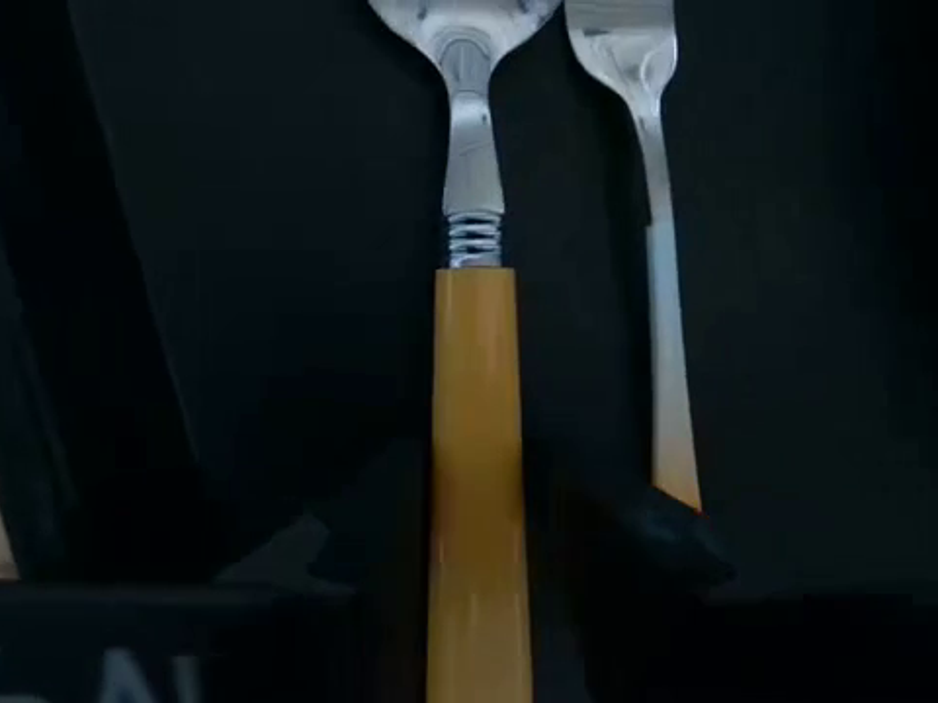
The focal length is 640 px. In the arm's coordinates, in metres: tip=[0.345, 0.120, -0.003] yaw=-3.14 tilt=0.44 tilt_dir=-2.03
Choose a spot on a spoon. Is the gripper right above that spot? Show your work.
Spoon: at (475, 487)
Spot straight below the gripper: (490, 467)
Error right in the picture ~ -0.005 m
Error up in the picture ~ -0.002 m
Picture right, in the arm's axes = (cos(yaw), sin(yaw)) = (cos(-3.14), sin(-3.14)) = (-1.000, -0.002)
Picture up, in the arm's axes = (-sin(yaw), cos(yaw)) = (0.002, -1.000)
Move = error right * picture right + error up * picture up = -0.005 * (-1.000, -0.002) + (-0.002) * (0.002, -1.000) = (0.005, 0.002) m
Target = tip + move = (0.345, 0.120) + (0.005, 0.002) = (0.350, 0.122) m
Length of the move = sqrt(0.005**2 + 0.002**2) = 0.005 m
Lined up (within 0.02 m)? 0.005 < 0.02, so yes
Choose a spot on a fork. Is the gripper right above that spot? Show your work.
Fork: at (667, 274)
Spot straight below the gripper: (490, 467)
Error right in the picture ~ 0.027 m
Error up in the picture ~ 0.032 m
Picture right, in the arm's axes = (cos(yaw), sin(yaw)) = (cos(-3.14), sin(-3.14)) = (-1.000, -0.002)
Picture up, in the arm's axes = (-sin(yaw), cos(yaw)) = (0.002, -1.000)
Move = error right * picture right + error up * picture up = 0.027 * (-1.000, -0.002) + 0.032 * (0.002, -1.000) = (-0.027, -0.032) m
Target = tip + move = (0.345, 0.120) + (-0.027, -0.032) = (0.318, 0.088) m
Length of the move = sqrt((-0.027)**2 + (-0.032)**2) = 0.042 m
Lined up (within 0.02 m)? 0.042 >= 0.02, so no
